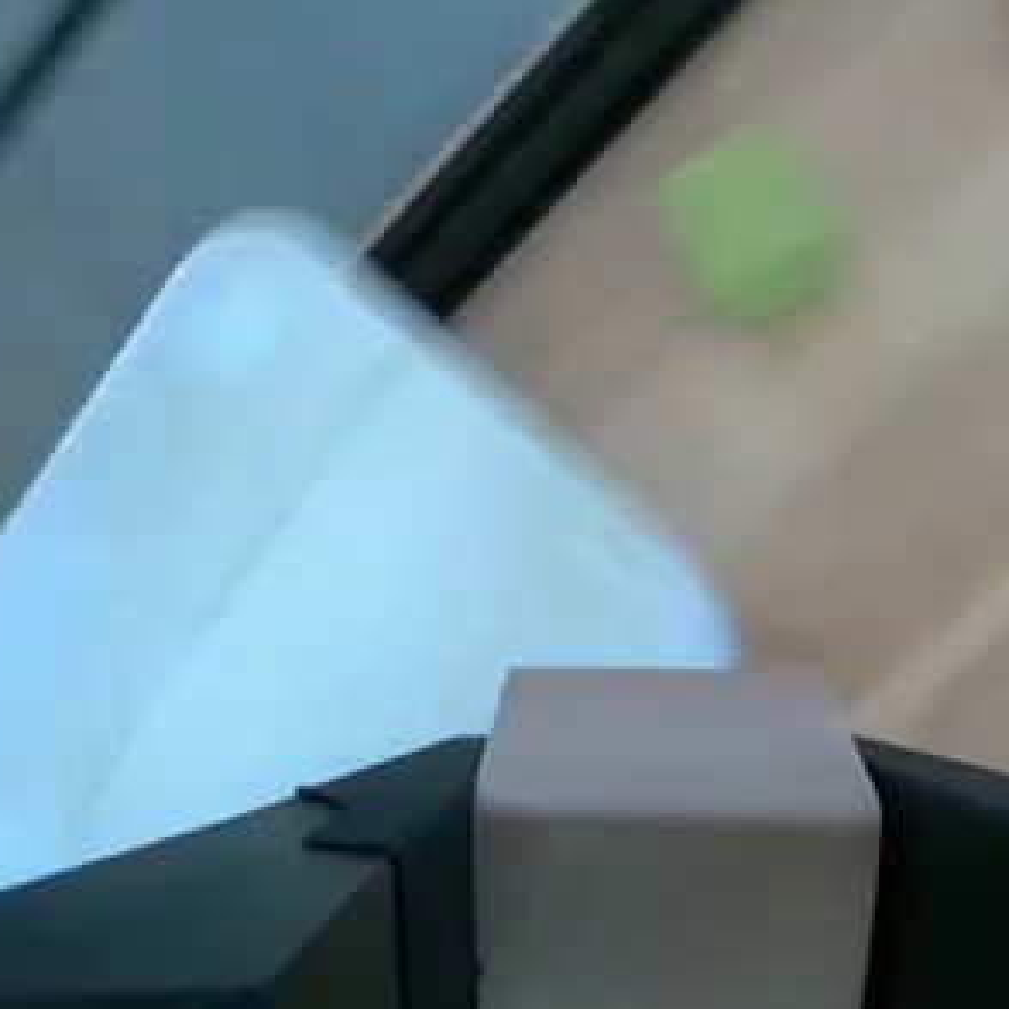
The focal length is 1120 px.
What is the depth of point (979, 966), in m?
0.079
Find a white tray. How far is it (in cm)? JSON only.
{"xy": [276, 574], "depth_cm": 31.4}
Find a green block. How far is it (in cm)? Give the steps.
Position in the image: (749, 224)
Edges: (707, 151), (803, 310)
Size in the image = √((803 − 707)² + (310 − 151)²) = 186 px
Physical size ≈ 4.3 cm
Depth = focal length × physical size ÷ size in the image = 1120 × 4.3 ÷ 186 = 25.9 cm
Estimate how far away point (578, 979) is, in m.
0.095
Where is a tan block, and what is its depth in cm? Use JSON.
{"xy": [674, 887], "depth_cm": 9.2}
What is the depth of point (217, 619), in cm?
31.8
